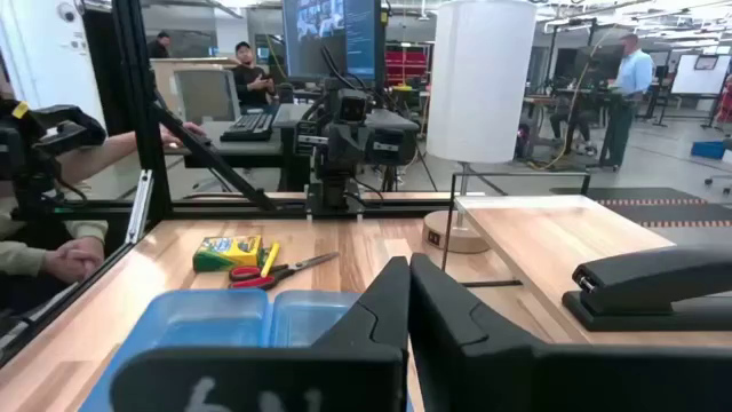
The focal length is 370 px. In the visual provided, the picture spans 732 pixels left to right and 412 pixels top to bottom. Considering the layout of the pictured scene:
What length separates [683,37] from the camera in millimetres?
4399

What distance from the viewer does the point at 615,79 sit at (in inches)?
155.59

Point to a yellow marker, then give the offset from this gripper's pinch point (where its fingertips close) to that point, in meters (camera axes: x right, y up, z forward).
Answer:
(271, 258), offset (-0.172, -0.064, 0.497)

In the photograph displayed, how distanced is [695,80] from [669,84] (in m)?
0.26

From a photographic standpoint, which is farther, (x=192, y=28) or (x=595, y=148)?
(x=595, y=148)

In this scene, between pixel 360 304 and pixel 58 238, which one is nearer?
pixel 360 304

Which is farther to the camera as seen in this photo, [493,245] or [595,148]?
[595,148]

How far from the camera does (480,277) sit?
0.60 metres

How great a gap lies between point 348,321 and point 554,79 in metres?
5.11

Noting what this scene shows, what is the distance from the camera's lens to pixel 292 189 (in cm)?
112.8

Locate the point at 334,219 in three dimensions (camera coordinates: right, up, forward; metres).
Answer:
(-0.077, -0.025, 0.803)

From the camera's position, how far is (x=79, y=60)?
3.15 metres

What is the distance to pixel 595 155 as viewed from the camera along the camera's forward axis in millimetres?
4369

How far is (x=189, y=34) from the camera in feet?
12.67

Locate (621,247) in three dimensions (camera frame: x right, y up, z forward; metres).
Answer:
(0.263, -0.042, 0.383)

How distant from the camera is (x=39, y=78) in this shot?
2.89m

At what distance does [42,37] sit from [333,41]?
3174 mm

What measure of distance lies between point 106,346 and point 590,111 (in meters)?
4.95
